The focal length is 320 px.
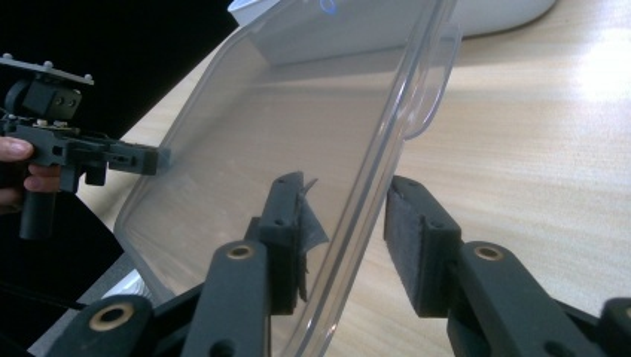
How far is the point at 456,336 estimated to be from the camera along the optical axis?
0.069 meters

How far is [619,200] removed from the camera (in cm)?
12.9

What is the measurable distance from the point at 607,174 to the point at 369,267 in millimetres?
111

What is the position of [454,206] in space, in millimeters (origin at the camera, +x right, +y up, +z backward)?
(70, -14, -162)

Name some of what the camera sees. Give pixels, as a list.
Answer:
- lid (261, 127)

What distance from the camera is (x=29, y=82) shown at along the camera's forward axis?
0.935ft

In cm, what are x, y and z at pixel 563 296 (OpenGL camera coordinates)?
(9.1, -4.4, -11.8)

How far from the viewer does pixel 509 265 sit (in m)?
0.066

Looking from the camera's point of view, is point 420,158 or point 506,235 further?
point 420,158

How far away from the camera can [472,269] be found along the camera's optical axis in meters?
0.065

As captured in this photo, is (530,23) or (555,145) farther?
(530,23)

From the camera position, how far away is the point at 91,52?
95.1 centimetres

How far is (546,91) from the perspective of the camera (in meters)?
0.180

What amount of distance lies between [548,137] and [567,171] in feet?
0.078

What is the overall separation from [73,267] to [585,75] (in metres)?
1.562

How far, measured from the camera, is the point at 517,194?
0.151 meters

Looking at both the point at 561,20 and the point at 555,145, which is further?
the point at 561,20

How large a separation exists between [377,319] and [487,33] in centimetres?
21.8
